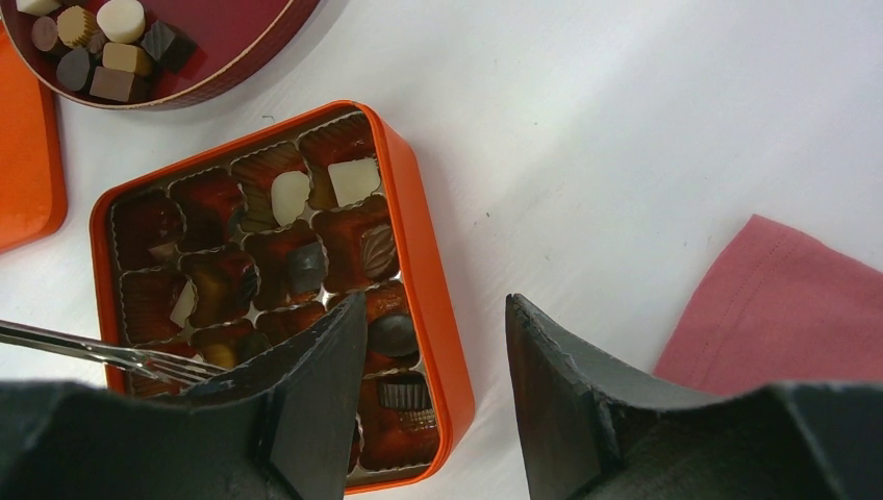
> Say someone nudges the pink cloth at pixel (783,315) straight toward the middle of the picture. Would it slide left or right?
left
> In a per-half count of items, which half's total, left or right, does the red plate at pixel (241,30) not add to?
right
